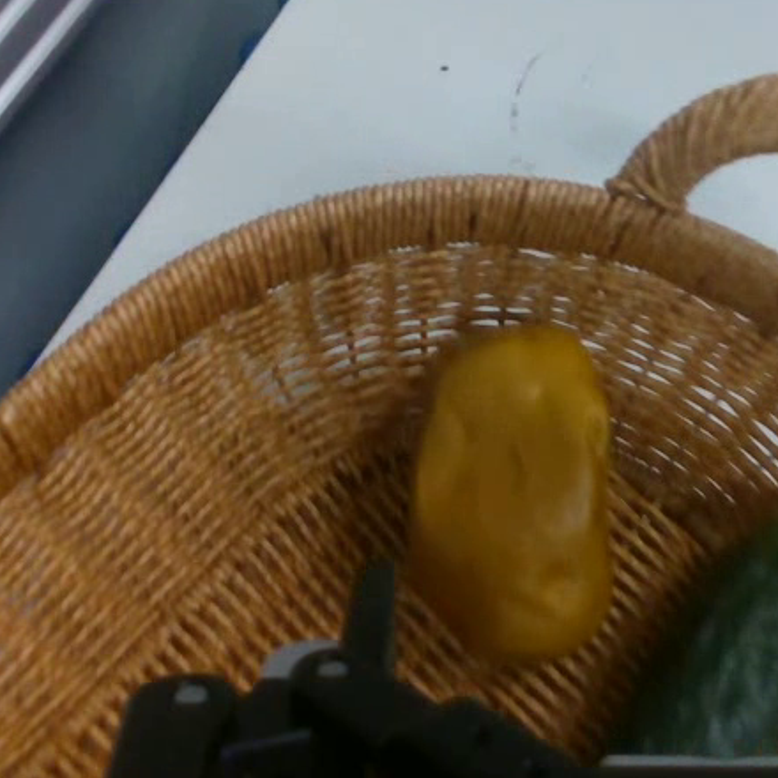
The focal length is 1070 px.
Operator: I'm about to grab the yellow-brown vegetable. How wide is it? No need to be exact. Reply in plain English.
Robot: Edge to edge, the yellow-brown vegetable spans 48 millimeters.
Operator: real length of the yellow-brown vegetable? No need to be exact. Reply in plain English.
Robot: Lengthwise, the yellow-brown vegetable comes in at around 86 millimeters.
Operator: For my depth test, please say which of the basket and the cucumber is the farther object. Reply in plain English.
Robot: In terms of distance to the camera, between the basket and the cucumber the larger belongs to the basket.
